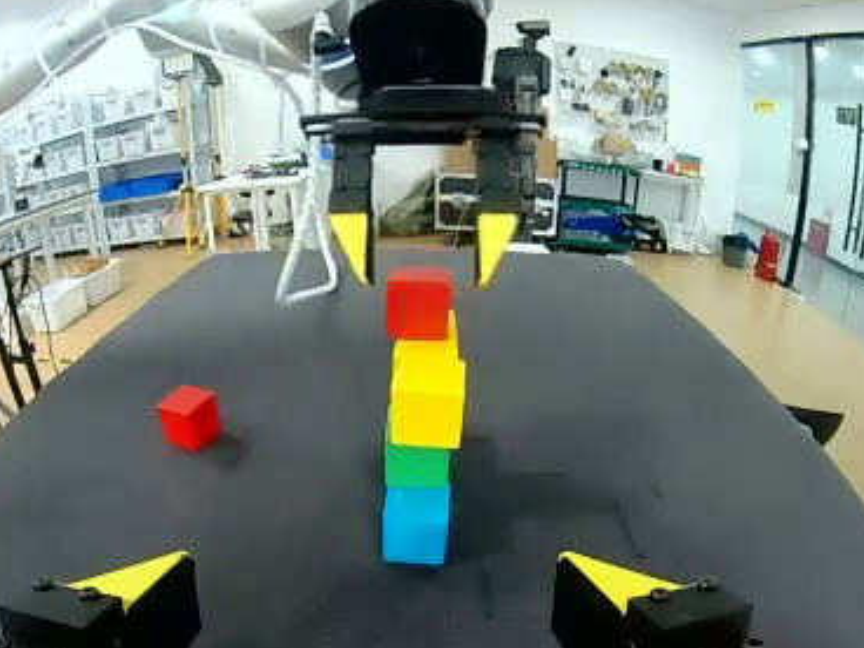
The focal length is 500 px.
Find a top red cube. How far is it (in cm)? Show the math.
Location: (419, 299)
Edges: (419, 268), (419, 339)
Span in the image = 339 − 268 = 71 px
True span ≈ 3.4 cm
Depth = focal length × true span ÷ span in the image = 500 × 3.4 ÷ 71 = 23.9 cm
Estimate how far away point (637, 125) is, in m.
3.77
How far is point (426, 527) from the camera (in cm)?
22.0
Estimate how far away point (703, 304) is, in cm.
277.7
